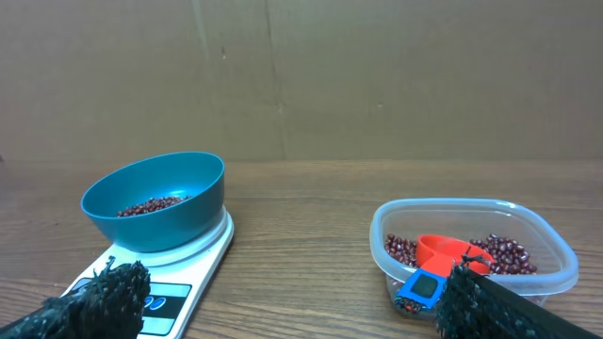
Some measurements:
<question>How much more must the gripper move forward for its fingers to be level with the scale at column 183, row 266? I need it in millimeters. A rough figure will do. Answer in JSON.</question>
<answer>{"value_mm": 197}</answer>
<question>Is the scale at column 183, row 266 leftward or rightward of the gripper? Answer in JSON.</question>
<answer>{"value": "left"}</answer>
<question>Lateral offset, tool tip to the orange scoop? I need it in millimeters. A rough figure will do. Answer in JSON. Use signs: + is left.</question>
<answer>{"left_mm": -118}</answer>
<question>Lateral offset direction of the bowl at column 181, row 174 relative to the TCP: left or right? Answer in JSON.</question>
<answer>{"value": "left"}</answer>
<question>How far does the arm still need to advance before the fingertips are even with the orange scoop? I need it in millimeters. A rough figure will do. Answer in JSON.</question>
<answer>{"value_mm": 135}</answer>
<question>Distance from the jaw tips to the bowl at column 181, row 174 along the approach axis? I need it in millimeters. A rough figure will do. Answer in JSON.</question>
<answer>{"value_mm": 339}</answer>
